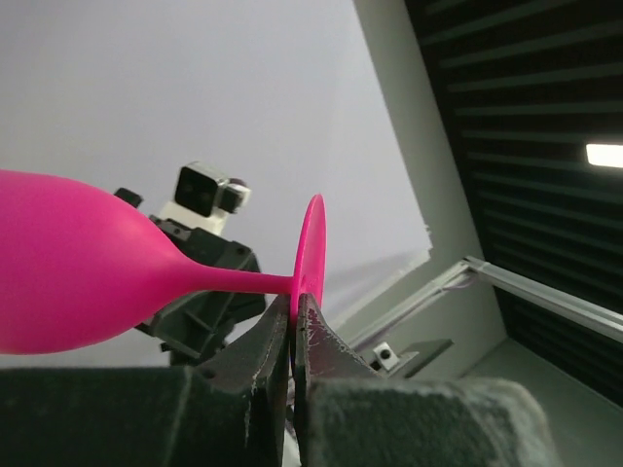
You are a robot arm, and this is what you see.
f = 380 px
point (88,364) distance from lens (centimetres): 69.6
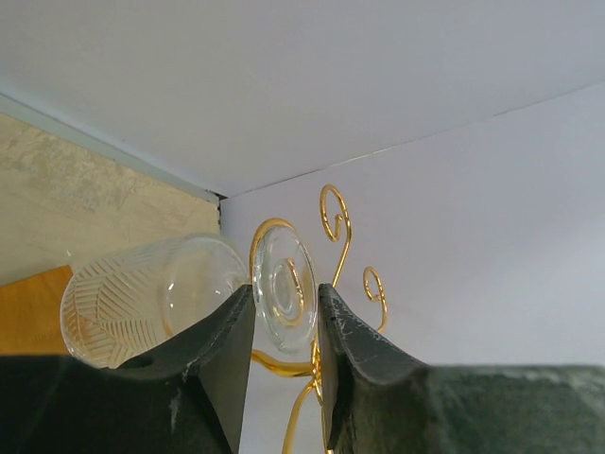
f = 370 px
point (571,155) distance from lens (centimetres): 54.5
